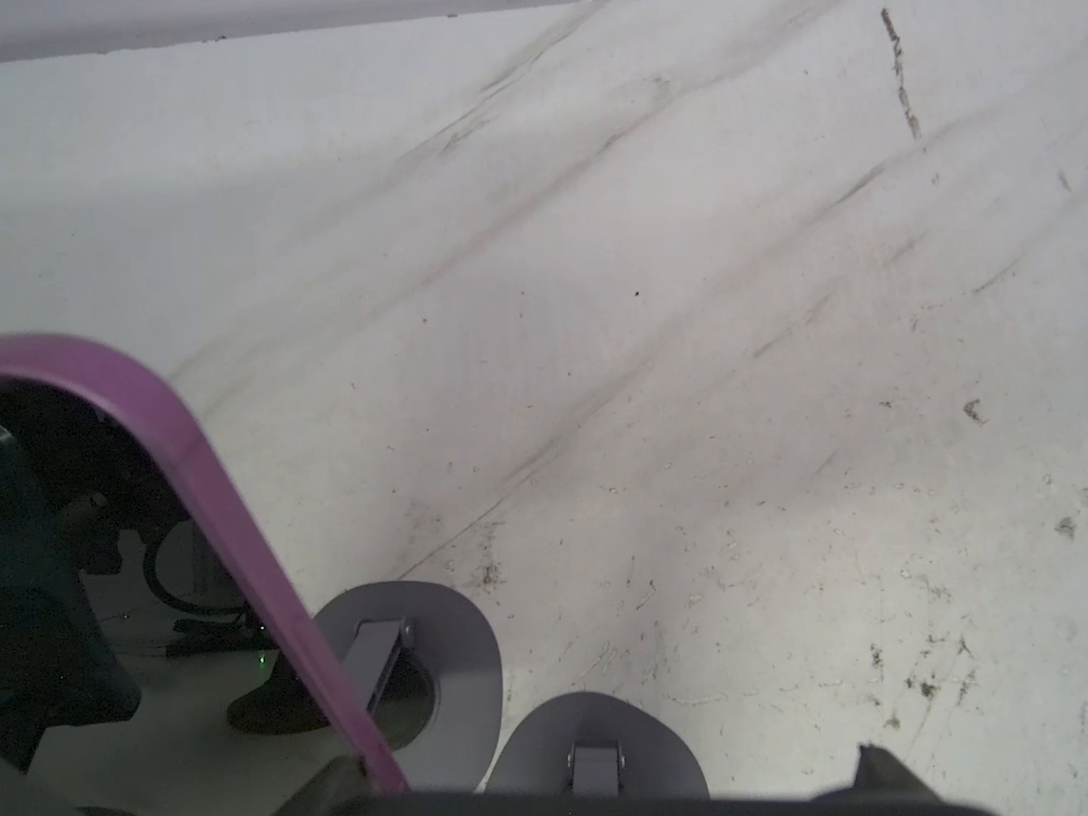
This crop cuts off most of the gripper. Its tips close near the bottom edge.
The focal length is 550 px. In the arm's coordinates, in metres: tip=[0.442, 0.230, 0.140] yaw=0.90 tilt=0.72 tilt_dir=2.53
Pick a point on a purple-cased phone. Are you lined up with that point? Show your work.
Purple-cased phone: at (214, 501)
Going straight down, the gripper lands at: (612, 688)
Gap right in the picture ≈ -0.048 m
Gap up in the picture ≈ 0.038 m
Picture right, in the arm's axes = (cos(yaw), sin(yaw)) = (cos(0.90), sin(0.90)) = (0.622, 0.783)
Picture up, in the arm's axes = (-sin(yaw), cos(yaw)) = (-0.783, 0.622)
Move = gap right * picture right + gap up * picture up = -0.048 * (0.622, 0.783) + 0.038 * (-0.783, 0.622) = (-0.060, -0.014) m
Goal = tip + move = (0.442, 0.230) + (-0.060, -0.014) = (0.382, 0.216) m
Distance to move = sqrt((-0.060)^2 + (-0.014)^2) = 0.062 m
Lined up (within 0.02 m)? 0.062 >= 0.02, so no
